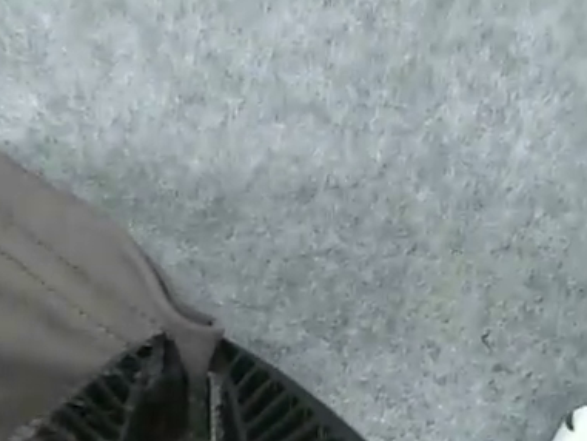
How far is the point at (370, 312) from me, looking through this camera? [inches] -> 7.2
How much distance lies between the point at (316, 252) and the point at (22, 210), point to point? [inches] -> 2.9
Please verify whether the lens is less than 3 inches from the point at (97, 270). -> no
How far does the camera sit from the point at (316, 252)? [inches] -> 7.1
What's the depth to the point at (549, 63)? [inches] -> 7.3
In this picture, how far from the camera is the point at (22, 210)? [inches] -> 6.4
Checking: how far is the point at (483, 187) from my camera right now? [inches] -> 7.3
